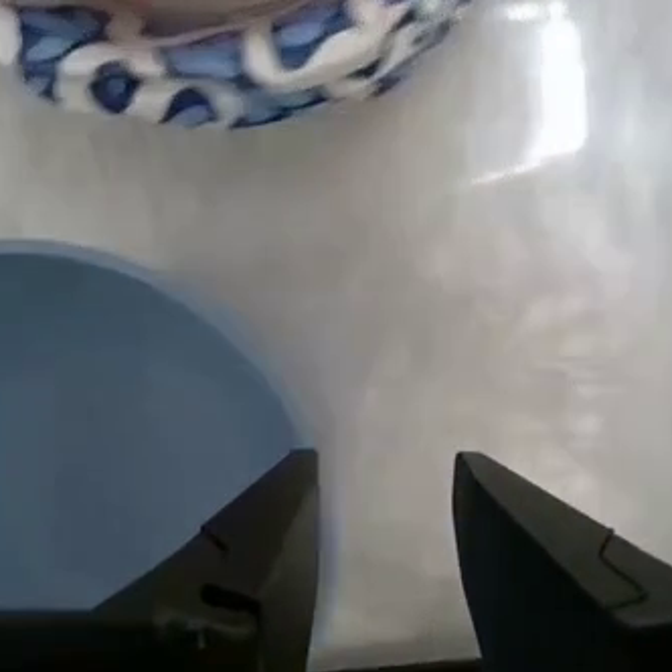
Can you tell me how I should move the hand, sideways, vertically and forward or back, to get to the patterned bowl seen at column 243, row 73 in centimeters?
left 2.8 / up 6.6 / forward 6.5
